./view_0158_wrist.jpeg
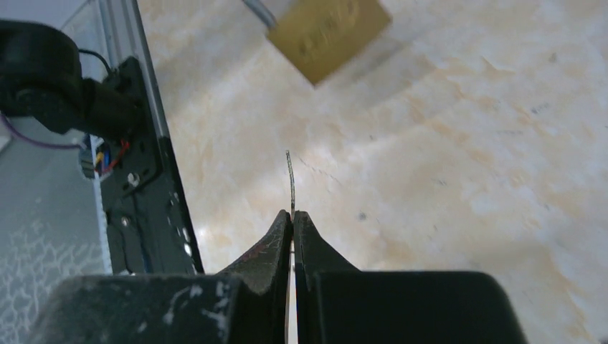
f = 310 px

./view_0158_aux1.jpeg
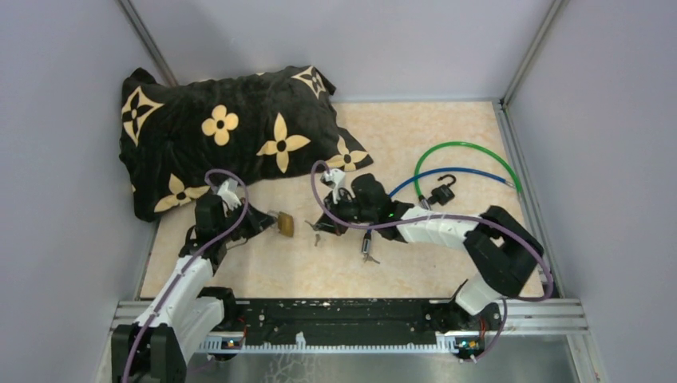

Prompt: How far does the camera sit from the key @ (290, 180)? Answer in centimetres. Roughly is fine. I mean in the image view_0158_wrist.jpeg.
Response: 29cm

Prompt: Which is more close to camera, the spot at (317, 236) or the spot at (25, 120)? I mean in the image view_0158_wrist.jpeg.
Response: the spot at (317, 236)

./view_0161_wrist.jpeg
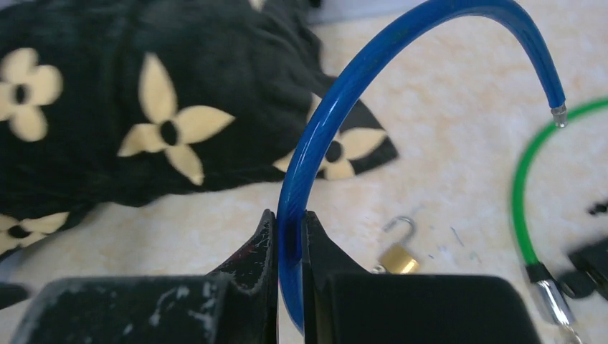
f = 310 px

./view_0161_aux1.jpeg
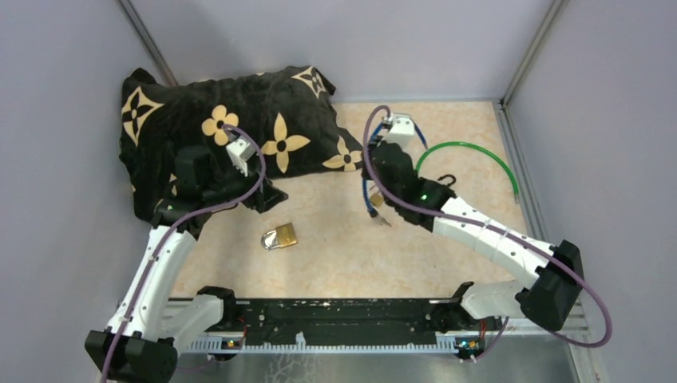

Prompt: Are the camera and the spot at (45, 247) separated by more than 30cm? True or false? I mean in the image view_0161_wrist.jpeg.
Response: true

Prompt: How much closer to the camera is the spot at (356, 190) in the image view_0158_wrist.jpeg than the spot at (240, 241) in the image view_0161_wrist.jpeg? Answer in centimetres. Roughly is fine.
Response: 19cm

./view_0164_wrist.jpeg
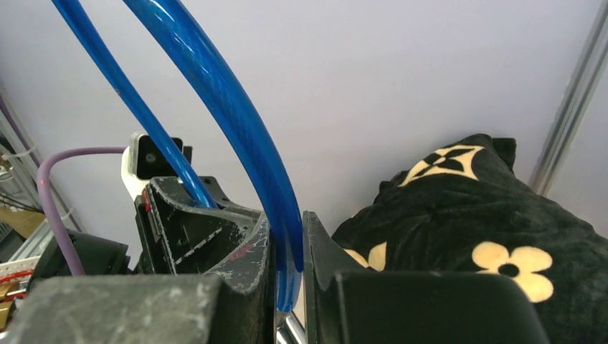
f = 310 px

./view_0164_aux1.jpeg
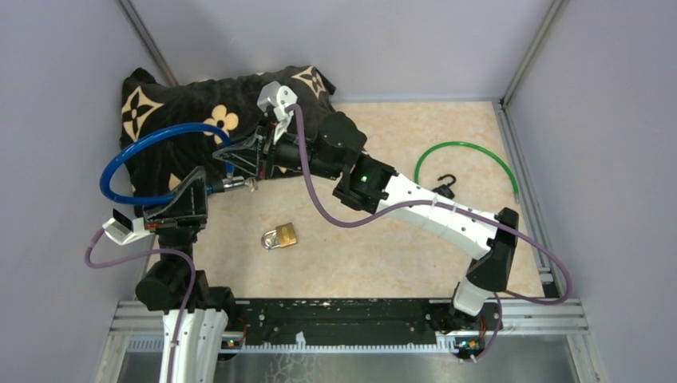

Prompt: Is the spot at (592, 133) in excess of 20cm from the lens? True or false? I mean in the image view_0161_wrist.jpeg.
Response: true

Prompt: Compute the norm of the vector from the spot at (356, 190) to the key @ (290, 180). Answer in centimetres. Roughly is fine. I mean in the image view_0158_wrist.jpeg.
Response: 6cm

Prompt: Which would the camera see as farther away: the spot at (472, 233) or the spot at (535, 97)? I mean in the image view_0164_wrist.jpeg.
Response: the spot at (535, 97)

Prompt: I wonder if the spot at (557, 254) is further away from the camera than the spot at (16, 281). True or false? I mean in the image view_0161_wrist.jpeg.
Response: false

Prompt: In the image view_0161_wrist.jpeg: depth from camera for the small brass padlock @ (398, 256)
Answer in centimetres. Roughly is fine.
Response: 37cm

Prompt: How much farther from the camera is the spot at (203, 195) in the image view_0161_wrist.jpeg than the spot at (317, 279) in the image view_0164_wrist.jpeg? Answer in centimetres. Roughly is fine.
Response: 42cm

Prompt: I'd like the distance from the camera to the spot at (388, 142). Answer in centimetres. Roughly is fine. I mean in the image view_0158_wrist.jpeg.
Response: 25cm

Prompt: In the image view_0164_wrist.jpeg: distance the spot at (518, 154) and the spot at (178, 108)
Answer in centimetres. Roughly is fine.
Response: 72cm

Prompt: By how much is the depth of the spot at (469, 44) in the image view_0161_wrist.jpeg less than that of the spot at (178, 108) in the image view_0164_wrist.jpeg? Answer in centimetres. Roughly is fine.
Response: 7cm

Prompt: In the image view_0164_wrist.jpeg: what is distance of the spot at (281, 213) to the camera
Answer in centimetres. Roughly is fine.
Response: 11cm

